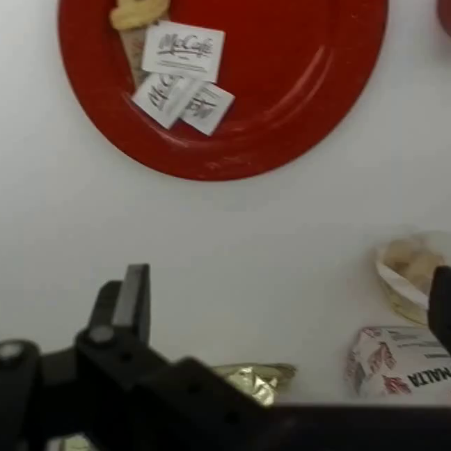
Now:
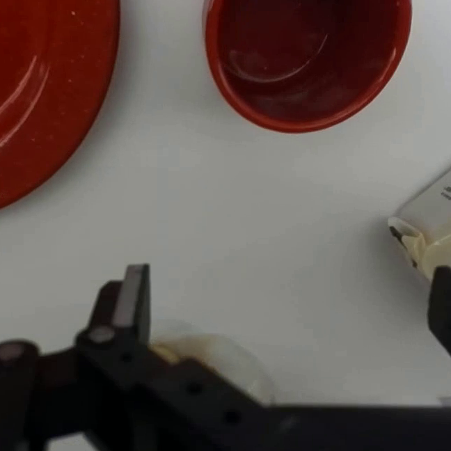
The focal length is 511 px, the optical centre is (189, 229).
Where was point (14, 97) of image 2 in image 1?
[303, 80]
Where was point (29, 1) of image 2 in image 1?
[317, 12]
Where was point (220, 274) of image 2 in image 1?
[441, 185]
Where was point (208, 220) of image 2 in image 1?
[434, 145]
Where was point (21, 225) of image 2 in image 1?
[300, 169]
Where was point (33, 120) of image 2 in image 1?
[319, 94]
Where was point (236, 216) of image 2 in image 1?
out of view
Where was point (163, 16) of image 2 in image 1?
[408, 4]
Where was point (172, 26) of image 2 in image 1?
[414, 10]
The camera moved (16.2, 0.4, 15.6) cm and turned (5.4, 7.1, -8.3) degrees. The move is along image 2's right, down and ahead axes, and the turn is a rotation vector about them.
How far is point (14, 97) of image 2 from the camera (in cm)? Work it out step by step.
Match in image 1: (303, 80)
Lens distortion: small
Corrected for the turn = (303, 80) rotated by (-5.4, -7.1, 8.3) degrees = (252, 146)
Shift in x = 252 - 14 = 238 px
Pixels from centre = 252 - 189 = 63 px
Depth = (focal length * move right - pixels from centre * move ahead) / shift = (511 * 16.2 - 63 * 15.6) / 238 = (8278.2 - 982.8) / 238 = 7295.4 / 238 = 30.7 cm
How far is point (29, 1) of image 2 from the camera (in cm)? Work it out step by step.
Match in image 1: (317, 12)
Lens distortion: small
Corrected for the turn = (317, 12) rotated by (-5.4, -7.1, 8.3) degrees = (273, 86)
Shift in x = 273 - 29 = 244 px
Pixels from centre = 273 - 189 = 84 px
Depth = (focal length * move right - pixels from centre * move ahead) / shift = (511 * 16.2 - 84 * 15.6) / 244 = (8278.2 - 1310.4) / 244 = 6967.8 / 244 = 28.6 cm
